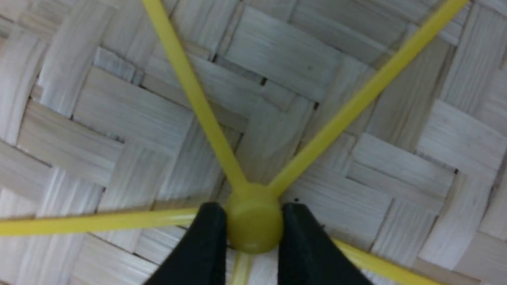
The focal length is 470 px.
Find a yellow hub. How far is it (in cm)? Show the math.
Location: (254, 206)
Endpoints: (252, 184), (256, 253)
Size in the image = √((256 - 252)² + (253 - 184)²) = 69 px
Physical size ≈ 1.7 cm
Distance from the camera = focal length × physical size / size in the image = 470 × 1.7 / 69 = 11.6 cm
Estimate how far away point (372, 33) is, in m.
0.121
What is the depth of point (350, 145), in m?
0.122
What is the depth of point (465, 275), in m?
0.130
